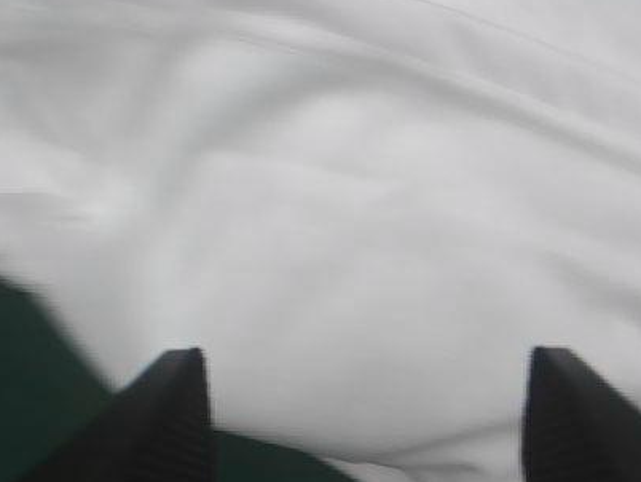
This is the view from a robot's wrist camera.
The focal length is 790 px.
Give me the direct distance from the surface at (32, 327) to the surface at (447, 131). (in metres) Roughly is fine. 0.18 m
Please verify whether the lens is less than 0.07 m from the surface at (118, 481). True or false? False
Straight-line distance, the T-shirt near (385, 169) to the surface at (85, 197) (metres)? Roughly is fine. 0.12 m
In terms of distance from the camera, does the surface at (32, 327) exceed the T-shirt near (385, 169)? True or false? True
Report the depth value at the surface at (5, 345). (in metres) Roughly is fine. 0.33 m
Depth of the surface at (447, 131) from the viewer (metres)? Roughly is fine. 0.27 m
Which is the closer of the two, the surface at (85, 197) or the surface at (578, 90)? The surface at (578, 90)
